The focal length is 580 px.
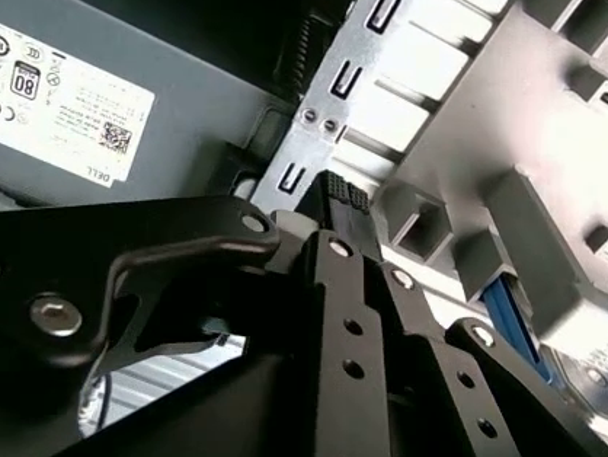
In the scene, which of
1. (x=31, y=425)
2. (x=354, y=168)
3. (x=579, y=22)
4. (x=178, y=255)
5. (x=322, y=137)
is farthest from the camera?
(x=354, y=168)

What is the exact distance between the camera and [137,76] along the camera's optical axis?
19.4 cm

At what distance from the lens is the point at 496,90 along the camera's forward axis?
1.139ft

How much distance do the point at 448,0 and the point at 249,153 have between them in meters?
0.188

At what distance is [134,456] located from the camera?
0.207ft

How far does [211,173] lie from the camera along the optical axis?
209 mm

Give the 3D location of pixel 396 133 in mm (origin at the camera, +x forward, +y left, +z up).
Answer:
(368, -58, 60)

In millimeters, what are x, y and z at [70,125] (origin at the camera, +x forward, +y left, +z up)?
(204, 83, 36)

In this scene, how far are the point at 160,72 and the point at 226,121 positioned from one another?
0.088 feet

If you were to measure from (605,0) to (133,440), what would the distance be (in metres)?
0.317

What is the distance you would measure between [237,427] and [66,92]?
0.528 ft

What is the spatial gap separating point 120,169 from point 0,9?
0.207 feet

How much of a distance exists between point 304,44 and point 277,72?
0.194ft

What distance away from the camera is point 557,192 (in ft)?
1.241

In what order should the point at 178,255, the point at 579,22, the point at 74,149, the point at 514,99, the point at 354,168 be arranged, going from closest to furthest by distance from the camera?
the point at 178,255
the point at 74,149
the point at 579,22
the point at 514,99
the point at 354,168

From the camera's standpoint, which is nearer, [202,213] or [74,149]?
[202,213]

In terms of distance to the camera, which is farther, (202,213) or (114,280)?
(202,213)

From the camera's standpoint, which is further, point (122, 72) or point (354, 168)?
point (354, 168)

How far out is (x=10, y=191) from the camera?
21.7 cm

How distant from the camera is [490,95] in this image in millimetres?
348

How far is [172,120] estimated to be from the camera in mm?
201

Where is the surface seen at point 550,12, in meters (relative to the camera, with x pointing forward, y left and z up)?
(0.298, -0.126, 0.111)

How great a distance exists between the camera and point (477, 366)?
103mm
